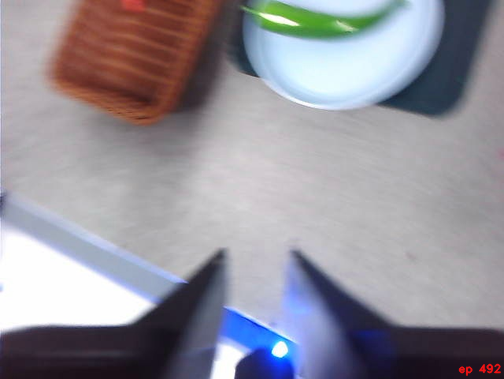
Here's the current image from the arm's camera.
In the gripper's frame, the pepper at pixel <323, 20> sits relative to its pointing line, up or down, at 0.10 meters up.
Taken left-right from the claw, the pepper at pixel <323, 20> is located 0.07 meters right.
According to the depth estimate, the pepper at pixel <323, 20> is 0.39 meters from the camera.
